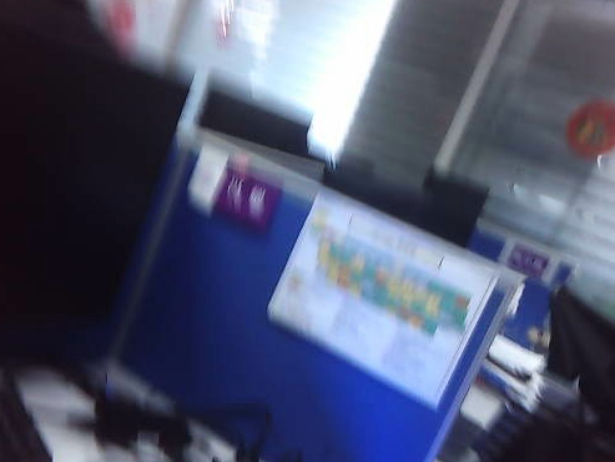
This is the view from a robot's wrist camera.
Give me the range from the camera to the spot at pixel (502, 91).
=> Roughly 2405 millimetres from the viewpoint.
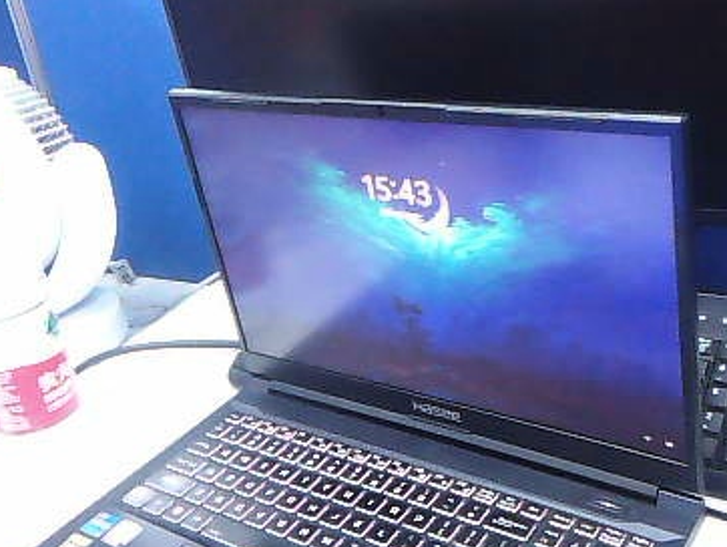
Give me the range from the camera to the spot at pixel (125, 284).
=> Roughly 1159 millimetres from the viewpoint.
